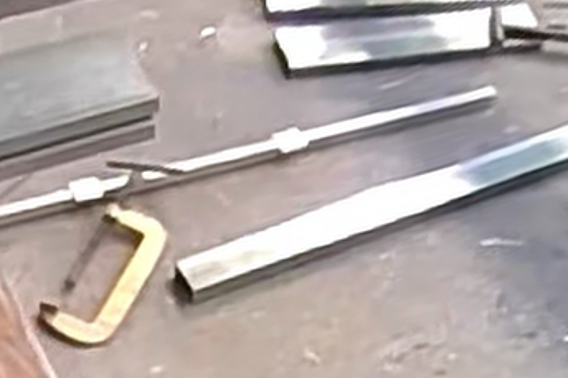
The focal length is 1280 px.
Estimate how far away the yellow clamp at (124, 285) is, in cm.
183.1
